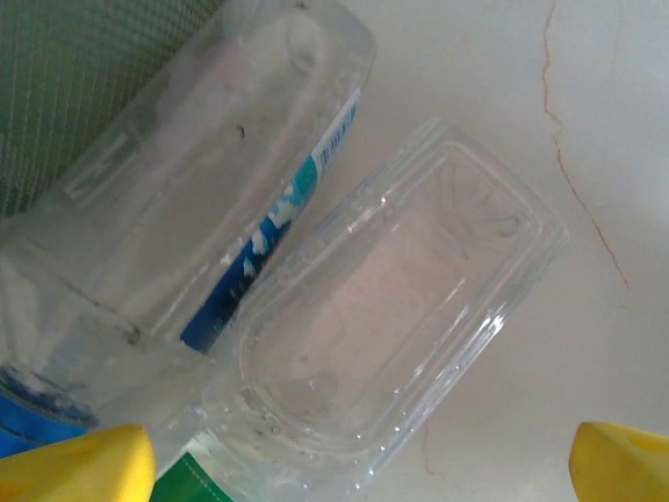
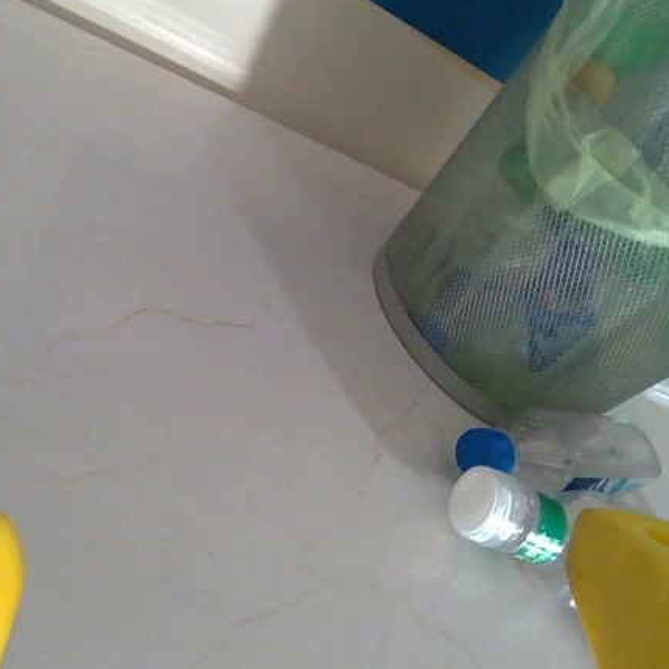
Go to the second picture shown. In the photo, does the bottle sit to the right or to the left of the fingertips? Right
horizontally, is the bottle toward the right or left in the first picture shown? Left
